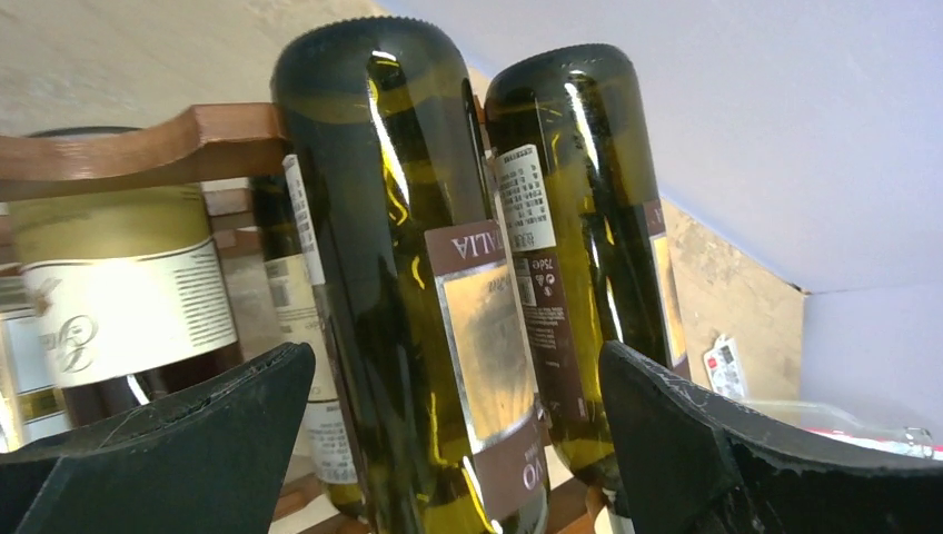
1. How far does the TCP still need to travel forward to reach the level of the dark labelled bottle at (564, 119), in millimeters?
100
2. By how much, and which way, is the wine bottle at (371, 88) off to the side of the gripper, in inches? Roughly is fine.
left by 1
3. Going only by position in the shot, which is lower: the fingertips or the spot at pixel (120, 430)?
the spot at pixel (120, 430)
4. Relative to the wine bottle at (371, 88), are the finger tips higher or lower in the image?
lower
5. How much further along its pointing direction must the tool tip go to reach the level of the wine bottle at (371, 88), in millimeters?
64
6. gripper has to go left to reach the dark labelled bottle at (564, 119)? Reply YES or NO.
NO
